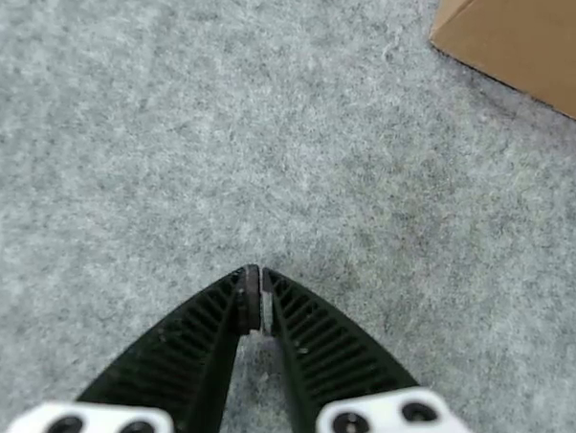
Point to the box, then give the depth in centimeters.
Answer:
(532,30), 15.8 centimeters

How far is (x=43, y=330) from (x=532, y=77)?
0.197 m

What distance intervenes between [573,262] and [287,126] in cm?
12.2

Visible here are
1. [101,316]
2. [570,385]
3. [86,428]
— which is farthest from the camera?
[570,385]

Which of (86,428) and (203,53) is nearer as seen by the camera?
(86,428)

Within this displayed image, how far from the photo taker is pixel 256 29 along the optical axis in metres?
0.159

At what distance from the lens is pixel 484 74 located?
0.179m

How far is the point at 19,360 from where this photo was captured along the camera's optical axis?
0.122m

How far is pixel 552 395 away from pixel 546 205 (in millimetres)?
70

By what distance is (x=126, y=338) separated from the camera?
130 mm

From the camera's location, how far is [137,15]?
149 mm

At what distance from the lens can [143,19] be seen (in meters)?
0.149

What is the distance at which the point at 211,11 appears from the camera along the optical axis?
15.6 cm

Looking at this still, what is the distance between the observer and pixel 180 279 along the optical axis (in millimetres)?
136

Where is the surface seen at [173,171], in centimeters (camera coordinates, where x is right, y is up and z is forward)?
(-3.8, 1.5, 14.2)

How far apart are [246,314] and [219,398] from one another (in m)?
0.022

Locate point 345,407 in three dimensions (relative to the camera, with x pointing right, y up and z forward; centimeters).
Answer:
(1.0, -3.3, 7.6)

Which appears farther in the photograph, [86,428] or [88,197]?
[88,197]
